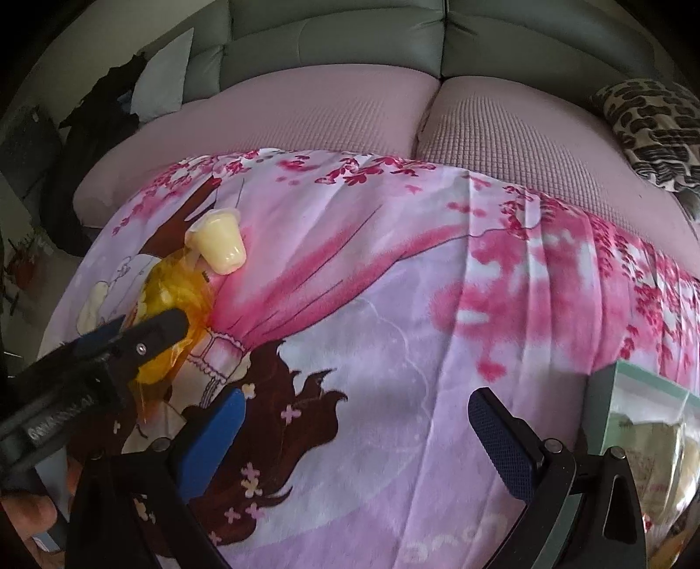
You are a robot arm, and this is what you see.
Query: What's the length of the vector from pixel (450, 407) to pixel (518, 235) in centimetres? Leave out the unit.
Result: 13.7
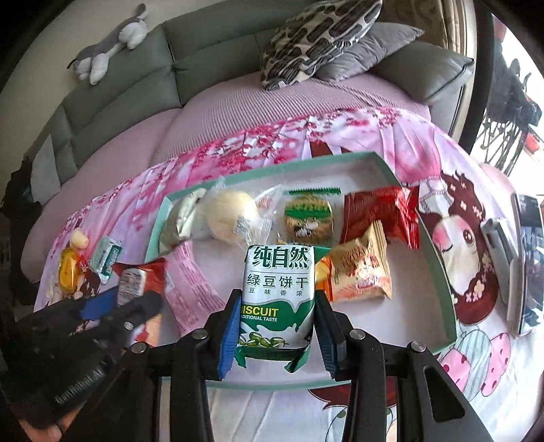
Query: What's the length of the vector from pixel (330, 353) to pixel (437, 270) in centimetres? Leave out the unit.
Result: 13.8
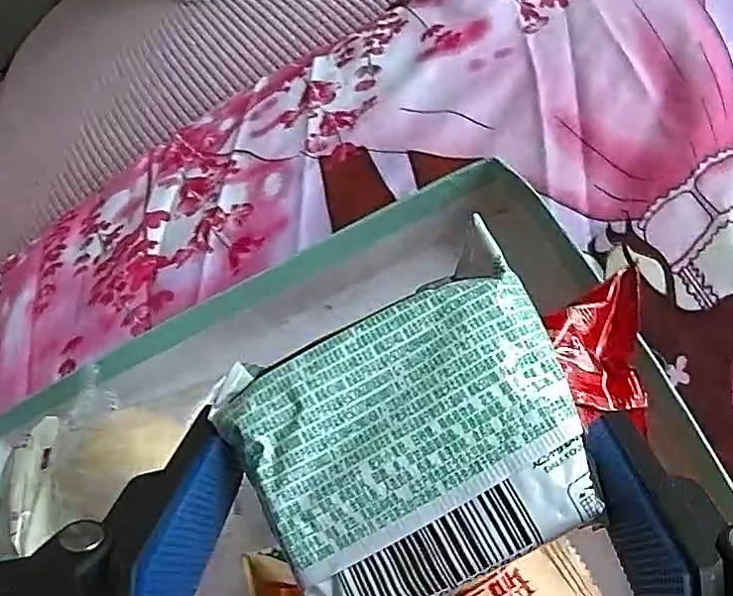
Query: What's the length of the vector from pixel (241, 536) to pixel (724, 62) in centimetres? Leave out the unit.
Result: 29.6
